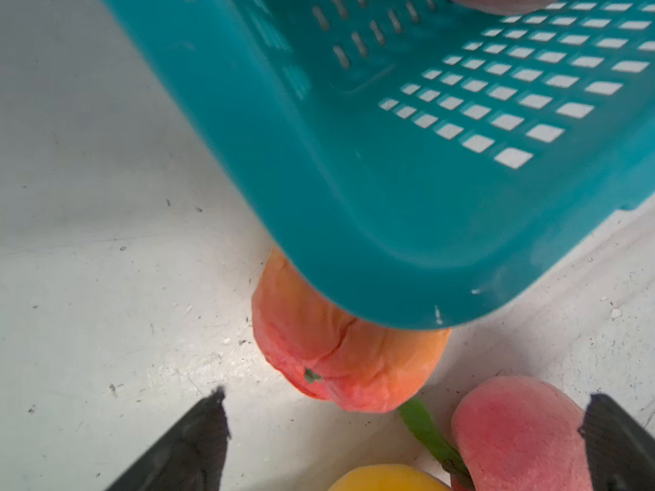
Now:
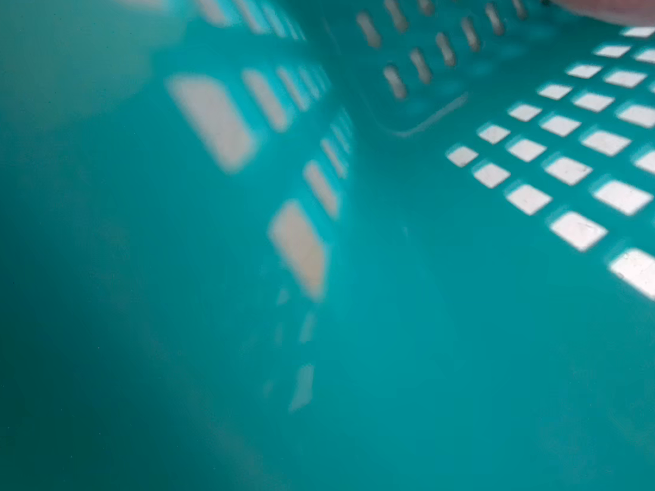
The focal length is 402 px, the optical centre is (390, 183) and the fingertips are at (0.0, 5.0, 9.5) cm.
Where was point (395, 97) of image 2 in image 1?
[342, 67]
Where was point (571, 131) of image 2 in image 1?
[456, 84]
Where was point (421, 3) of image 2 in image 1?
out of view
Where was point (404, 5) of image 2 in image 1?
[346, 0]
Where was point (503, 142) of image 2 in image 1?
[415, 93]
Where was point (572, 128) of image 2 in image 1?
[457, 82]
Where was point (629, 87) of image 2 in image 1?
[495, 53]
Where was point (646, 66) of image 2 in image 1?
[508, 40]
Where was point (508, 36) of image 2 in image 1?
[422, 23]
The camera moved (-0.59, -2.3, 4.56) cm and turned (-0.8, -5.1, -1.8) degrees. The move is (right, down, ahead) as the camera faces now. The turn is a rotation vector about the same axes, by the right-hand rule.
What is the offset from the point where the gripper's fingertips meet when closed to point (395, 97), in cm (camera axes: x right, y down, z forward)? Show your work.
Same point in image 1: (342, 67)
Lens distortion: small, but non-square pixels can throw off triangulation
Estimated depth: about 11.7 cm
Right of the camera = (x - centre x) * depth / focal length = (395 - 390) * 11.7 / 402 = 0.1 cm
Down from the camera = (y - centre y) * depth / focal length = (97 - 183) * 11.7 / 402 = -2.5 cm
From the fingertips = (right, down, depth) - fingertips = (0.1, -2.5, 11.7) - (0.0, 5.0, 9.5) = (0.1, -7.5, 2.2) cm
If I closed now, would that point be between the fingertips? no
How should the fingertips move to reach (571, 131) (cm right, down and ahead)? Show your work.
Same point in image 1: (456, 84)
Lens distortion: small
Corrected for the turn = (456, 84) rotated by (0.8, 5.1, 1.8) degrees = (497, 79)
Parallax in x = 497 - 571 = -74 px
Pixels from centre = 497 - 390 = 107 px
Depth = (focal length * move right - pixels from centre * move ahead) / parallax = (402 * (-0.59) - 107 * 4.56) / (-74) = (-237.18 - 487.92) / (-74) = -725.1 / (-74) = 9.8 cm
Right of the camera = (x - centre x) * depth / focal length = (571 - 390) * 9.8 / 402 = 4.4 cm
Down from the camera = (y - centre y) * depth / focal length = (131 - 183) * 9.8 / 402 = -1.3 cm
From the fingertips = (right, down, depth) - fingertips = (4.4, -1.3, 9.8) - (0.0, 5.0, 9.5) = (4.4, -6.3, 0.3) cm
If I closed now, would that point be between the fingertips? no
